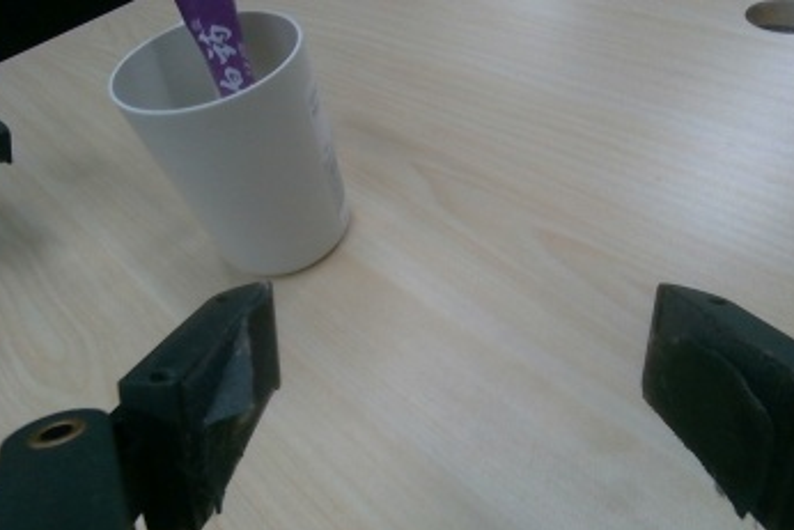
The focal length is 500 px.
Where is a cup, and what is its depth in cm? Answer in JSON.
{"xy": [239, 161], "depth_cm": 18.9}
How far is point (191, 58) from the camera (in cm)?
21.8
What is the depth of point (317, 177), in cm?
21.8
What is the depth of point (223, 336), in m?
0.08
